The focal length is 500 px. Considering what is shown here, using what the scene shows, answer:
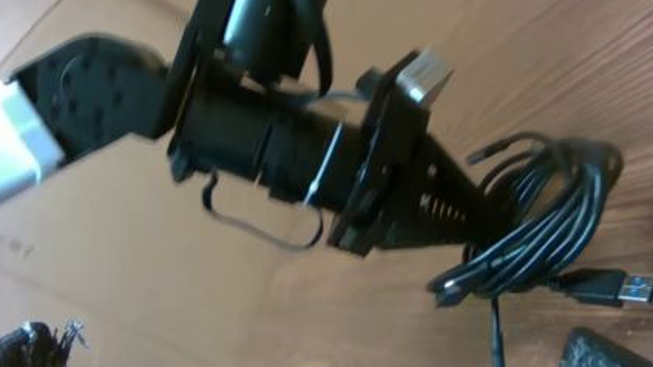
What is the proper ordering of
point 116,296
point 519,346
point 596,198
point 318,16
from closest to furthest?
1. point 596,198
2. point 318,16
3. point 519,346
4. point 116,296

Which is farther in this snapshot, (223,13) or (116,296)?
(116,296)

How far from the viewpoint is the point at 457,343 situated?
1.237 feet

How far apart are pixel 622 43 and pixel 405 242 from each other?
226 mm

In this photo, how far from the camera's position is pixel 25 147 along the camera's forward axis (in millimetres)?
261

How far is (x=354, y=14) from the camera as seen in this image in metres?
0.843

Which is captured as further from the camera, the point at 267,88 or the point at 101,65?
the point at 267,88

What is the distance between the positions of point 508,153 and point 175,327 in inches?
28.66

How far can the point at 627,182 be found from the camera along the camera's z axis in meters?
0.300

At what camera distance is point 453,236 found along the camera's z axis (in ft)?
0.983

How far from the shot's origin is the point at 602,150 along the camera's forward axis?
244 mm

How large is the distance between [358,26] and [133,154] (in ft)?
1.624

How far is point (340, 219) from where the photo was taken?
0.290 m

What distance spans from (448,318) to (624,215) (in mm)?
160

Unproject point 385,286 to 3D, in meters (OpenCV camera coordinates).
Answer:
(0.061, 0.106, 0.527)

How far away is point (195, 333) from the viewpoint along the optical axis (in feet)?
3.104

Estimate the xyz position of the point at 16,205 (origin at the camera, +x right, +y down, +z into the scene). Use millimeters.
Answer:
(-549, 39, 873)

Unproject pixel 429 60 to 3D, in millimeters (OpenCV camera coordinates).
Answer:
(69, -83, 335)

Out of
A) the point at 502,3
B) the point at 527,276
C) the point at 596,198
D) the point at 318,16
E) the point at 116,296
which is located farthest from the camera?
the point at 116,296

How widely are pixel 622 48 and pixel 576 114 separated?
0.056 meters

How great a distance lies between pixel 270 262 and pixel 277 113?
792 mm

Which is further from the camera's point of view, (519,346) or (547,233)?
(519,346)

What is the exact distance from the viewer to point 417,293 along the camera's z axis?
460 mm
